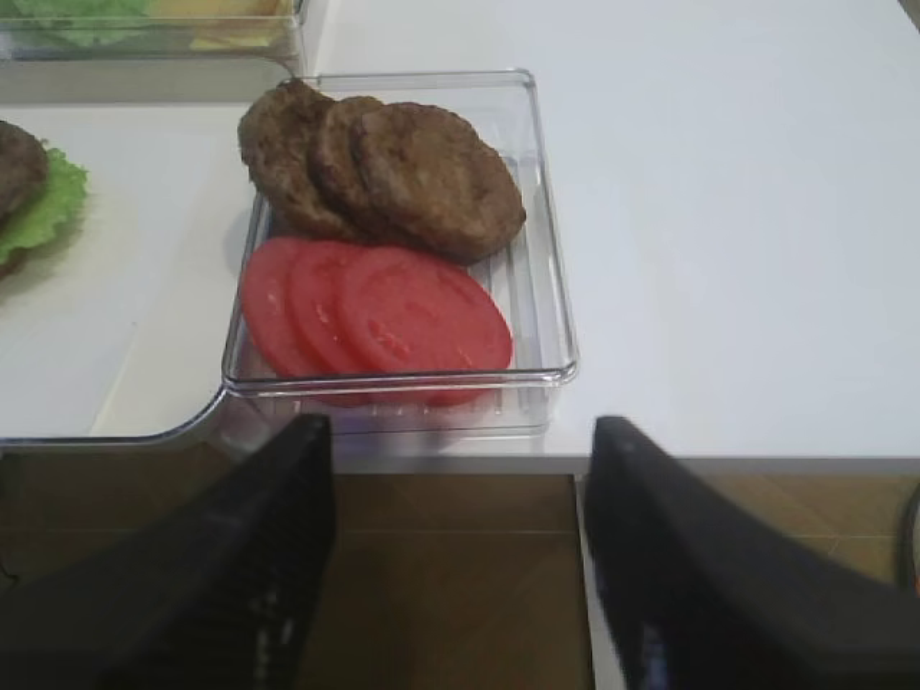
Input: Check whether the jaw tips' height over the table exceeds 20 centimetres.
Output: Nope.
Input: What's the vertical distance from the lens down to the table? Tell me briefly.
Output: The camera is at 26.6 centimetres.
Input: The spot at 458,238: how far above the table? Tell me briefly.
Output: Its height is 3.4 centimetres.
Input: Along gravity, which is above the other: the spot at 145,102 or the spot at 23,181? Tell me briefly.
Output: It's the spot at 23,181.
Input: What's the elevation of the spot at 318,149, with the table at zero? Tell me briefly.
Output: Its height is 5.6 centimetres.
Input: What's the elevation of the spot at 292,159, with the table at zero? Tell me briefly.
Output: It's 5.5 centimetres up.
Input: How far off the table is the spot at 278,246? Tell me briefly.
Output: It's 4.6 centimetres up.
